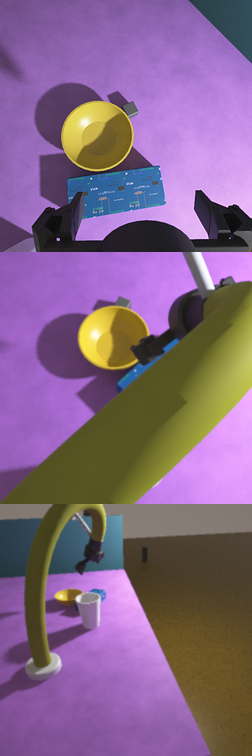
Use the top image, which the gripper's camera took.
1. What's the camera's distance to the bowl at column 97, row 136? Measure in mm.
314
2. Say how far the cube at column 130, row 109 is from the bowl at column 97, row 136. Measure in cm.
7.7
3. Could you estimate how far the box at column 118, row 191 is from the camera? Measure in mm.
262
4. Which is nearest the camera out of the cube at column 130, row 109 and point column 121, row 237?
point column 121, row 237
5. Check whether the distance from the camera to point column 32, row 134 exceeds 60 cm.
No.
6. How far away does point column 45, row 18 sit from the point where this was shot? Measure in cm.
36.8
